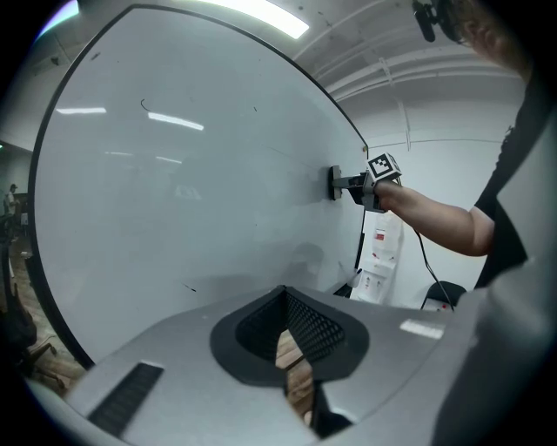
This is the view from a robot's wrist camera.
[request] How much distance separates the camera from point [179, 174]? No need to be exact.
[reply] About 17 centimetres
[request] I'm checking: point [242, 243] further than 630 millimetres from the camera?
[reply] No
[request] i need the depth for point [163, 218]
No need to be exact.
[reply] About 17 centimetres
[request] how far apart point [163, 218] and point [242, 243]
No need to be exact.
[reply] About 15 centimetres
